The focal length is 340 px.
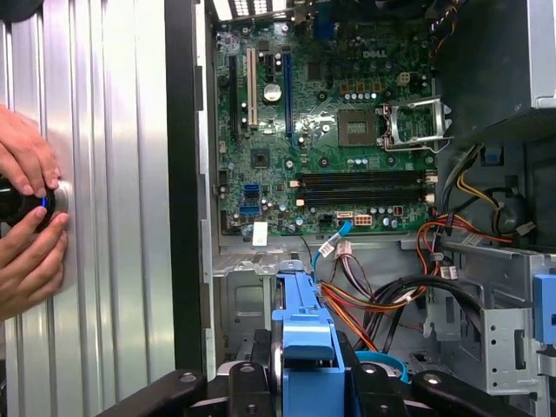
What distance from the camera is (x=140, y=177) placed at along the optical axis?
41.1cm

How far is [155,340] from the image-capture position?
1.352 feet

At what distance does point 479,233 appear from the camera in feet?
1.12

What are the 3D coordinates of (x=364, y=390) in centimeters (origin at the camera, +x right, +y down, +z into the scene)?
(2.5, 5.1, 9.8)

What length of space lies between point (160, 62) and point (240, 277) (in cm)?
27.4

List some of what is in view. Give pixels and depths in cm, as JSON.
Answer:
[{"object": "motherboard", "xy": [330, 130], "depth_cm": 38.5}, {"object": "blue bracket", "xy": [308, 334], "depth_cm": 11.8}]

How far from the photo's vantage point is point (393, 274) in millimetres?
395

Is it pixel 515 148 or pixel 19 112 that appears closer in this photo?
pixel 515 148

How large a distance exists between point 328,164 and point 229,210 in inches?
4.82

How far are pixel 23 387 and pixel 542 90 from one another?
608 millimetres

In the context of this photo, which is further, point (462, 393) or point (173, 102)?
point (173, 102)

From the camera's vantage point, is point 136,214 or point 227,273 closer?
point 227,273

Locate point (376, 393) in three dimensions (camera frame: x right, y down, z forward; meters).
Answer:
(0.027, 0.050, 0.095)

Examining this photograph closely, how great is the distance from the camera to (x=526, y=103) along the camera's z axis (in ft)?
0.81

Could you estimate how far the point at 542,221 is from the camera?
365 mm

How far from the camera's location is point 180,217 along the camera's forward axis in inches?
9.15

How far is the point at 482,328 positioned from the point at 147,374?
0.37 m

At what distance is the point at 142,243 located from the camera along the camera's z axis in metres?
0.41
